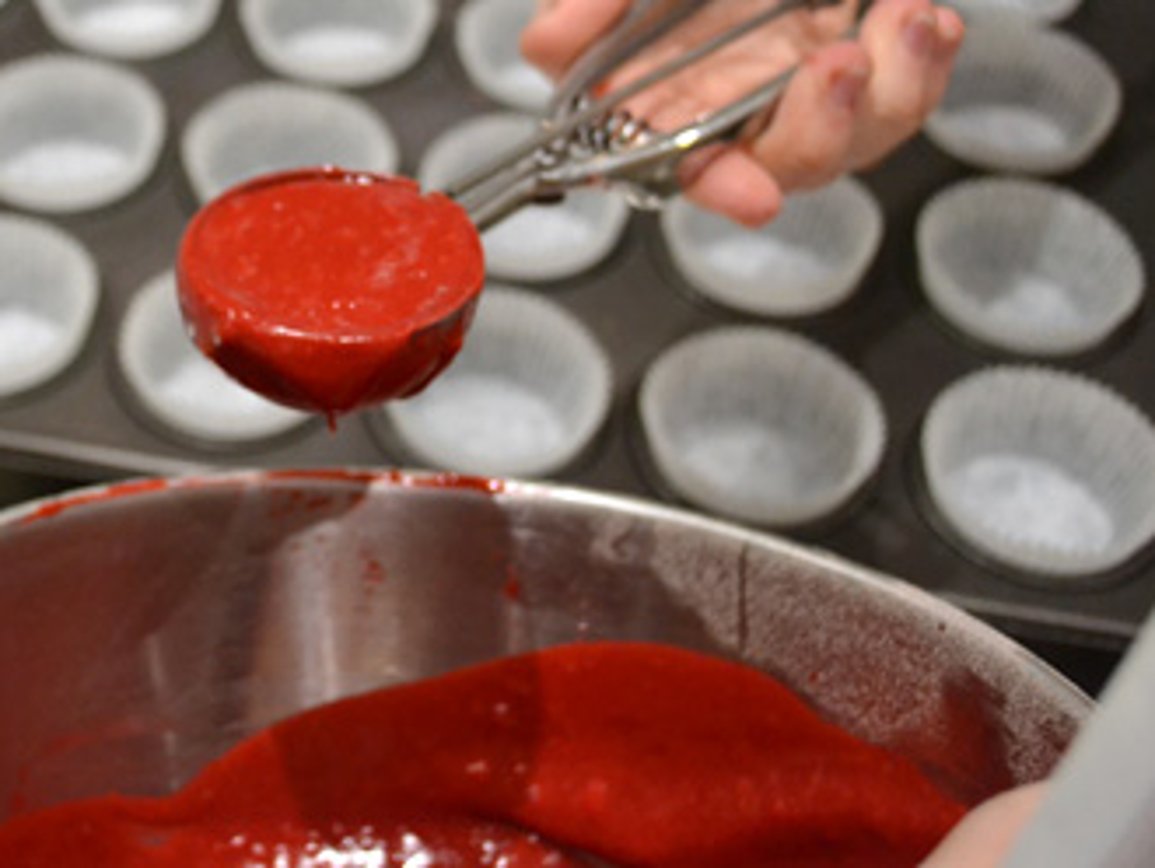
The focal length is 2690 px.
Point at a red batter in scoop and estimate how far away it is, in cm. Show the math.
Location: (330, 285)
Endpoints: (176, 285), (481, 288)
Span in pixels = sqrt((481 - 176)^2 + (288 - 285)^2) = 305 px
Actual span: about 6.8 cm
Depth = focal length * actual span / span in pixels = 2690 * 6.8 / 305 = 60.0 cm
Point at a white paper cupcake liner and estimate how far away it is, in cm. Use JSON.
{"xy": [1048, 470], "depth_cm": 76.3}
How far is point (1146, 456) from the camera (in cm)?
73.6
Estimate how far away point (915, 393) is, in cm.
76.1
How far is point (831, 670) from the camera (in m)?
0.59
